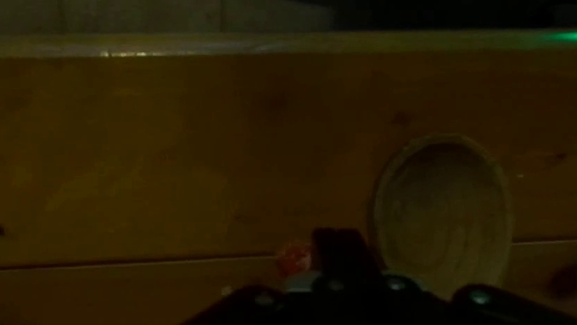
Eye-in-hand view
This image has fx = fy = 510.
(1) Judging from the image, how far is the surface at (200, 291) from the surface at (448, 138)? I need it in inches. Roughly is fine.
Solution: 5 inches
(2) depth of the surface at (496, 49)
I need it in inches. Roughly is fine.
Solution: 8 inches
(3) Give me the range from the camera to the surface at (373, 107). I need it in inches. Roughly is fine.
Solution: 8 inches
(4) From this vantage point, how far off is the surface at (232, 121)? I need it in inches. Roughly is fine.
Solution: 8 inches
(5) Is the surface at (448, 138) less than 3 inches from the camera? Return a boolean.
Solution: false
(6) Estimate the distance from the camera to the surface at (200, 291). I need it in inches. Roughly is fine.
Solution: 8 inches
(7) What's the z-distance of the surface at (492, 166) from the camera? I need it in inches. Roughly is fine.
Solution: 8 inches
